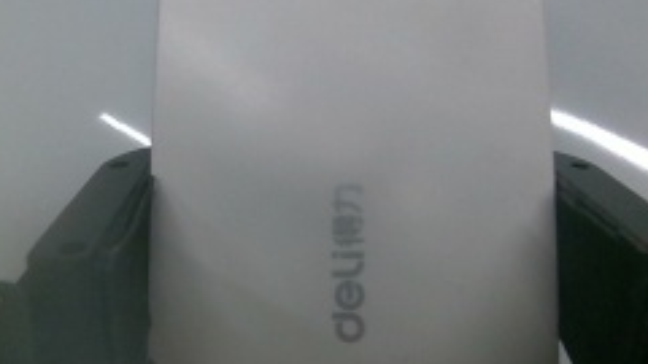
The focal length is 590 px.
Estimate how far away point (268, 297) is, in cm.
8.4
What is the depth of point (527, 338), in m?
0.083
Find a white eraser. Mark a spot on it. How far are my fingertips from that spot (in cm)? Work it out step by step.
Where the fingertips would meet: pixel (334, 184), depth ≈ 11.2 cm
White eraser: pixel (355, 343), depth ≈ 8.2 cm
Ahead = object depth − fingertip depth = 8.2 − 11.2 = -3.0 cm
Right of the fingertips ≈ 0.1 cm
Down from the fingertips ≈ 2.1 cm
Total distance = √(ahead² + right² + down²) = √((-3.0)² + 0.1² + 2.1²) = 3.7 cm
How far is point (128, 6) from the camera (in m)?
0.177
